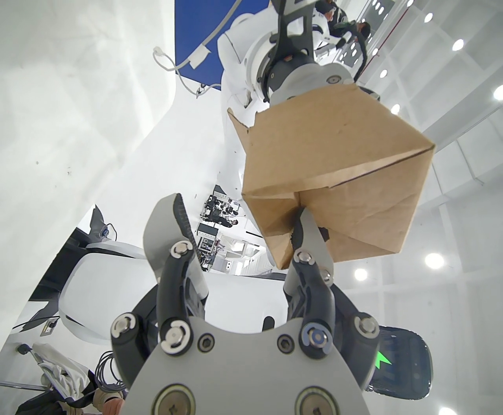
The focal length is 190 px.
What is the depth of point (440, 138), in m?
4.042
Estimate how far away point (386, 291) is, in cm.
459.8
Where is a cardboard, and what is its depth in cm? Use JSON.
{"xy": [329, 150], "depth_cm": 8.7}
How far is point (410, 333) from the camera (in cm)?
41.9
